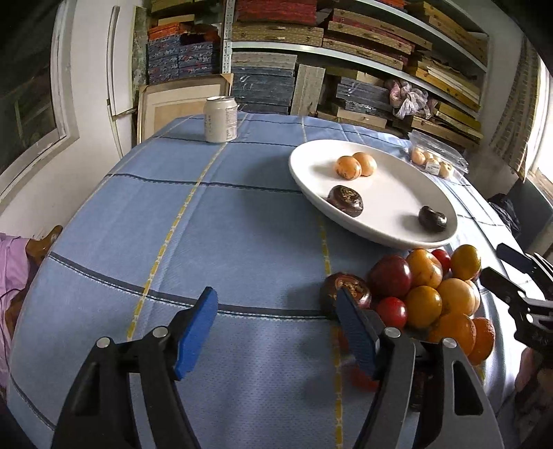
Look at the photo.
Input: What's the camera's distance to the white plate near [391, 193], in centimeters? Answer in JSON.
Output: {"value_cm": 28.7}
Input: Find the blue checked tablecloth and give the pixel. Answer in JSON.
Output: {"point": [207, 225]}
